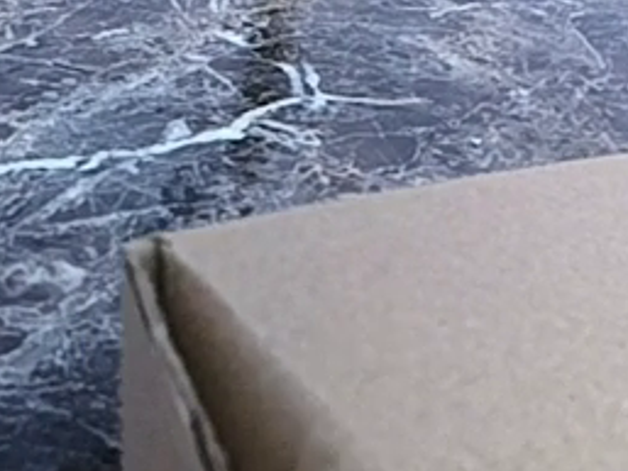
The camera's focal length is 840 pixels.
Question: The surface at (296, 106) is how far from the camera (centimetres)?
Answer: 28.9 centimetres from the camera.

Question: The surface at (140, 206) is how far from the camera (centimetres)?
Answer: 22.7 centimetres from the camera.

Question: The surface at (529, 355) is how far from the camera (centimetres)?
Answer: 6.9 centimetres from the camera.

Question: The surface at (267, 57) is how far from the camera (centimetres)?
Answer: 31.2 centimetres from the camera.

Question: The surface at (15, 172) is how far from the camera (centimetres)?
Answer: 22.6 centimetres from the camera.

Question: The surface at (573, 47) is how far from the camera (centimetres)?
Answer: 41.0 centimetres from the camera.

